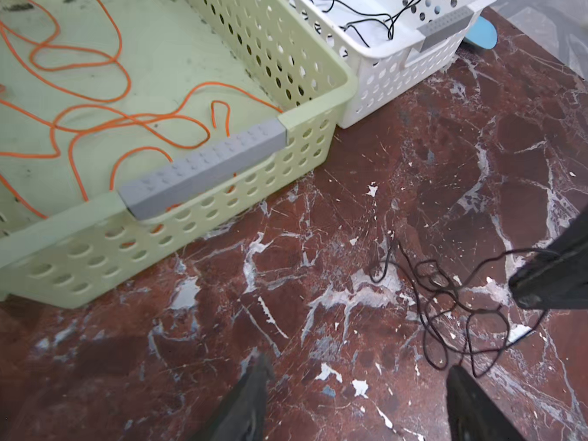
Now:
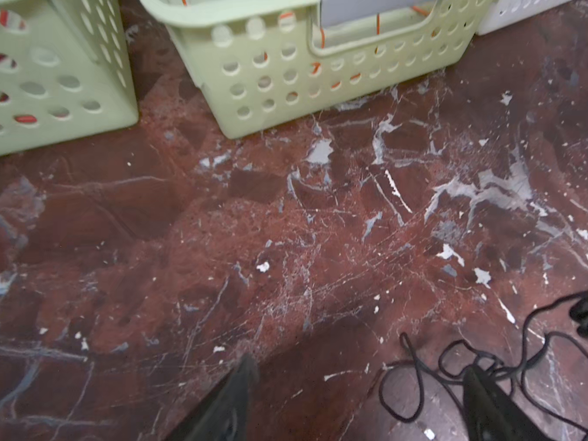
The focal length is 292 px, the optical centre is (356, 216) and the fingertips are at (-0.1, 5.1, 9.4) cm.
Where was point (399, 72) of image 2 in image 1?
[262, 192]
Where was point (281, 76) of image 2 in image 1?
[115, 249]
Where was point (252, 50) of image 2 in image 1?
[65, 249]
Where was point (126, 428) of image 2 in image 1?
out of view
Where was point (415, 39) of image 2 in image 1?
[267, 169]
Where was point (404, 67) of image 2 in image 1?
[266, 188]
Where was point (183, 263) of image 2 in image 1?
out of view
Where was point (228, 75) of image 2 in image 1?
[41, 276]
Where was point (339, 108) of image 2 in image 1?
[205, 237]
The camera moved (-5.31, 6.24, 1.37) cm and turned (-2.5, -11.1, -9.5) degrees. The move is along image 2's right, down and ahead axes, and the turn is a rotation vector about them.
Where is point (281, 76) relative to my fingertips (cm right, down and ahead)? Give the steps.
In image 1: (115, 249)
Lens distortion: small, but non-square pixels can throw off triangulation
Depth by eye ≈ 15.9 cm
Right of the camera ≈ -4.1 cm
Down from the camera ≈ -7.2 cm
From the fingertips = (right, down, depth) − fingertips = (-4.1, -7.2, 15.9) − (-0.1, 5.1, 9.4) = (-4.0, -12.3, 6.5) cm
Is that point where the fingertips would close? no
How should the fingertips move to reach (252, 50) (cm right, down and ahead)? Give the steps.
In image 1: (65, 249)
Lens distortion: small, but non-square pixels can throw off triangulation
Depth by eye ≈ 13.7 cm
Right of the camera ≈ -4.9 cm
Down from the camera ≈ -7.3 cm
From the fingertips = (right, down, depth) − fingertips = (-4.9, -7.3, 13.7) − (-0.1, 5.1, 9.4) = (-4.8, -12.4, 4.3) cm
Is that point where the fingertips would close? no
